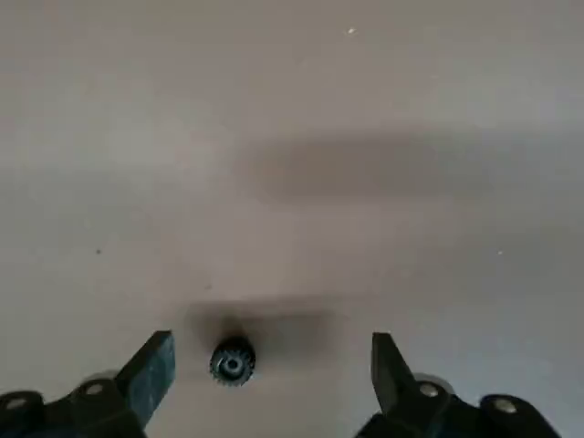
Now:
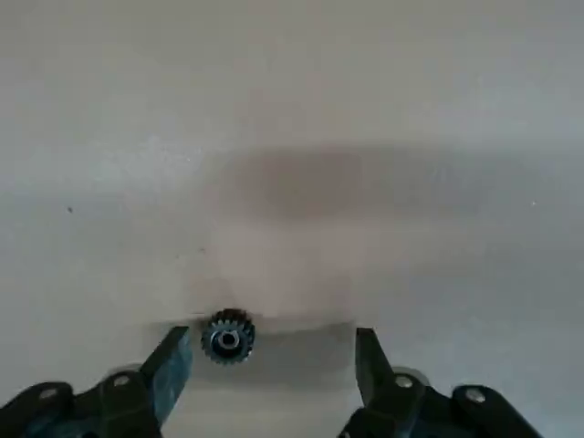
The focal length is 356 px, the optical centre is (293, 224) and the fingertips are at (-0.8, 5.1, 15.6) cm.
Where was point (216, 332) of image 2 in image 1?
[222, 358]
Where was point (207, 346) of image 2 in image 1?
[215, 370]
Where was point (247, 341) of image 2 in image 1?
[249, 366]
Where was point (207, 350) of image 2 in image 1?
[215, 374]
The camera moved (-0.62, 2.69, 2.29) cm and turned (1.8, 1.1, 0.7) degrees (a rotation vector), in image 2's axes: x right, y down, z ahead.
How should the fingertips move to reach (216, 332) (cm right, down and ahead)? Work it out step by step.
Match in image 1: (222, 358)
Lens distortion: small
Without the rotation = (222, 358) rotated by (-1.8, -1.1, -0.7) degrees = (216, 372)
Parallax in y = 372 - 332 = 40 px
Pixels from centre = 372 - 224 = 148 px
Depth = (focal length * move down - pixels from centre * move ahead) / parallax = (356 * 2.69 - 148 * 2.29) / 40 = (957.64 - 338.92) / 40 = 618.72 / 40 = 15.5 cm
Right of the camera = (x - centre x) * depth / focal length = (216 - 293) * 15.5 / 356 = -3.4 cm
Down from the camera = (y - centre y) * depth / focal length = (332 - 224) * 15.5 / 356 = 4.7 cm
Offset = (right, down, depth) - fingertips = (-3.4, 4.7, 15.5) - (-0.8, 5.1, 15.6) = (-2.6, -0.4, -0.1) cm
Between the fingers? maybe
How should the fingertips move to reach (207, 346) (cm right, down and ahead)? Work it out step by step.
Match in image 1: (215, 370)
Lens distortion: small
Without the rotation = (215, 370) rotated by (-1.8, -1.1, -0.7) degrees = (209, 385)
Parallax in y = 385 - 346 = 39 px
Pixels from centre = 385 - 224 = 161 px
Depth = (focal length * move down - pixels from centre * move ahead) / parallax = (356 * 2.69 - 161 * 2.29) / 39 = (957.64 - 368.69) / 39 = 588.95 / 39 = 15.1 cm
Right of the camera = (x - centre x) * depth / focal length = (207 - 293) * 15.1 / 356 = -3.6 cm
Down from the camera = (y - centre y) * depth / focal length = (346 - 224) * 15.1 / 356 = 5.2 cm
Offset = (right, down, depth) - fingertips = (-3.6, 5.2, 15.1) - (-0.8, 5.1, 15.6) = (-2.8, 0.1, -0.5) cm
Between the fingers? maybe
